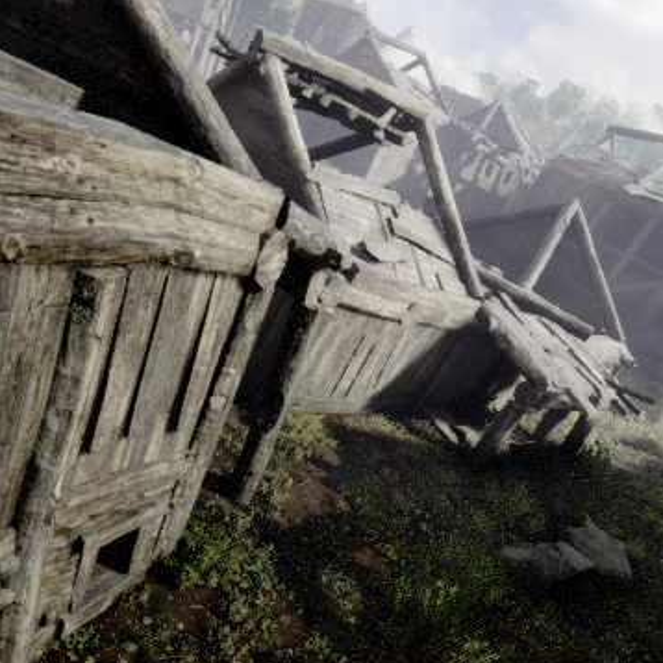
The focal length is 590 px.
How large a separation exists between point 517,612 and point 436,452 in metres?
4.28

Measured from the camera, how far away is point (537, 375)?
13515mm

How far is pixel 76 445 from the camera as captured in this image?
4327mm

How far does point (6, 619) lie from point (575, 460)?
1576cm

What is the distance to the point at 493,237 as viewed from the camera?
980 inches

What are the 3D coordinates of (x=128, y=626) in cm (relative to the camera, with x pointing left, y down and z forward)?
(229, 334, 622)

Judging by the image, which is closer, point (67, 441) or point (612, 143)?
point (67, 441)

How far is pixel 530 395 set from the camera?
45.1 feet

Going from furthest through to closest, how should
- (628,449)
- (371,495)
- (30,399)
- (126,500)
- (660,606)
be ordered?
(628,449)
(660,606)
(371,495)
(126,500)
(30,399)

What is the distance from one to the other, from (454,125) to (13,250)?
41018 millimetres

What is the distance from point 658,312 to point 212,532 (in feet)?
92.7

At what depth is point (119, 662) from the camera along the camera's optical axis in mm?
5792

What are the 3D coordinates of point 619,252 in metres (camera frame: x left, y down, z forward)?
(-13.97, -3.73, 31.58)

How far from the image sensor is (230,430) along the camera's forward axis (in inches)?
424

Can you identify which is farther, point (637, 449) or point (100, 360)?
point (637, 449)

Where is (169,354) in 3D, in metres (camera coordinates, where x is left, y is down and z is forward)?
(1.47, 0.21, 5.20)

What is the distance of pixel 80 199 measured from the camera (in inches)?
136

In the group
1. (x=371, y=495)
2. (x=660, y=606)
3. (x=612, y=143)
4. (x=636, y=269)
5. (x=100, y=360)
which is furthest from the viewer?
(x=612, y=143)

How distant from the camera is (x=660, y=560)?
13851 mm

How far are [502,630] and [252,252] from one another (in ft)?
24.2

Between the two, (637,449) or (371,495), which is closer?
(371,495)

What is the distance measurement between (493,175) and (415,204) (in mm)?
9181

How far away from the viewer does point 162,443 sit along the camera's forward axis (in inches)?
228
